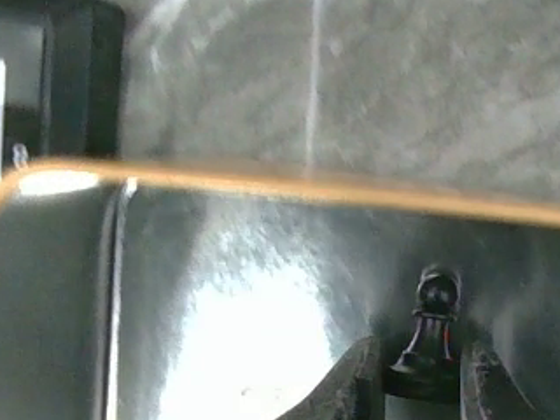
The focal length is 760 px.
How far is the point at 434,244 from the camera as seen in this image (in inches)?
5.84

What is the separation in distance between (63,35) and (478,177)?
3.15 inches

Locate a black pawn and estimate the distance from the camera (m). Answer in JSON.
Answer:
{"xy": [427, 322], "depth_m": 0.149}

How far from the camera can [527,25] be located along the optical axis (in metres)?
0.146

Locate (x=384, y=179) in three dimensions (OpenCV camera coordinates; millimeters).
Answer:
(21, -6, 153)

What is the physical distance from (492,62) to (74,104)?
0.078m

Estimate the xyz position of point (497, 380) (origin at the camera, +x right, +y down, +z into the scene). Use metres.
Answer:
(0.035, 0.028, 0.118)

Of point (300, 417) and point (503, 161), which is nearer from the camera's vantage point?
point (300, 417)

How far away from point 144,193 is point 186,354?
0.033 m

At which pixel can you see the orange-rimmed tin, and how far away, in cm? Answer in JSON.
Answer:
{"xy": [34, 291], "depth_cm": 13.5}

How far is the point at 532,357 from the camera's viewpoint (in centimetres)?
14.6

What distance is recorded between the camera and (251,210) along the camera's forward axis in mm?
157

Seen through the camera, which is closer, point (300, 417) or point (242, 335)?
point (300, 417)

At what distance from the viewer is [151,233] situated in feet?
0.528

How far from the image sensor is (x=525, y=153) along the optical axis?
147mm

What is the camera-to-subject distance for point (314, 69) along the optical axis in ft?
0.510

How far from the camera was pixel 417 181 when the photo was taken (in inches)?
5.98

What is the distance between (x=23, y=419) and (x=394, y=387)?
65mm
